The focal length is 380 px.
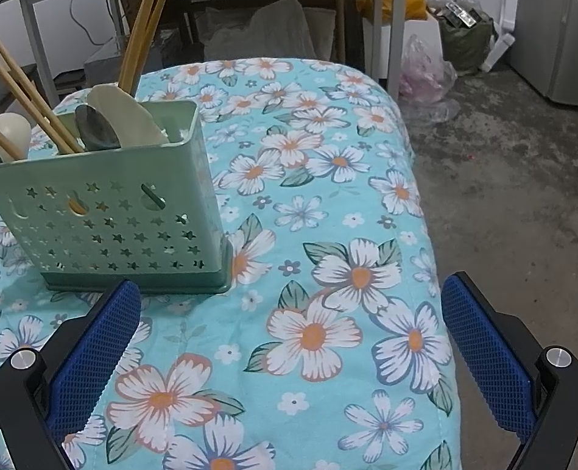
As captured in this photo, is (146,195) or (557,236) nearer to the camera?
(146,195)

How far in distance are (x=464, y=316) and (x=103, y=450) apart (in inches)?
9.44

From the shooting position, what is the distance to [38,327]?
0.878 ft

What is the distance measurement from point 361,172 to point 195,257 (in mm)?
196

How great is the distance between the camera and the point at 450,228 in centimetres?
100.1

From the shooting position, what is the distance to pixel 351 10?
4.919ft

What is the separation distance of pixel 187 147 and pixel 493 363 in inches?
7.29

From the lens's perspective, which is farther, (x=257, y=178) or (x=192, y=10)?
(x=192, y=10)

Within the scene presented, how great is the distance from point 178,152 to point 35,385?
16.7 centimetres

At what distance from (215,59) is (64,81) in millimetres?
948

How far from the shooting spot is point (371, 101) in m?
0.500

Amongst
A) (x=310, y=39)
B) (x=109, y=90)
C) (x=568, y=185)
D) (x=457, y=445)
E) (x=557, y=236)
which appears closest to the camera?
(x=109, y=90)

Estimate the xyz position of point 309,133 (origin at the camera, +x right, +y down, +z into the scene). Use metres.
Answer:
(0.025, -0.120, 0.432)

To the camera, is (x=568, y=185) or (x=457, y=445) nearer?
(x=457, y=445)

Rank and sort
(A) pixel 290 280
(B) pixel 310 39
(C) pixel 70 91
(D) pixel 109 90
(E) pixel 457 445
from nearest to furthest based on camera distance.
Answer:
(D) pixel 109 90 < (E) pixel 457 445 < (A) pixel 290 280 < (B) pixel 310 39 < (C) pixel 70 91

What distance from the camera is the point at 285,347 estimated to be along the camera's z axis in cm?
25.8

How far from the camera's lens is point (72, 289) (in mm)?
298

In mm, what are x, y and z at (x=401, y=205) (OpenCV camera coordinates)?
(109, -27, 352)

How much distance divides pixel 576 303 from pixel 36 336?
109.5cm

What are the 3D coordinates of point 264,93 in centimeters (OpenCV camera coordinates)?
(-3.7, -20.5, 52.0)

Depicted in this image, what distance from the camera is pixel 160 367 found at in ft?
0.820

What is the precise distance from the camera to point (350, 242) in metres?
0.315

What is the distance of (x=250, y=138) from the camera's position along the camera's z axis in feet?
1.426
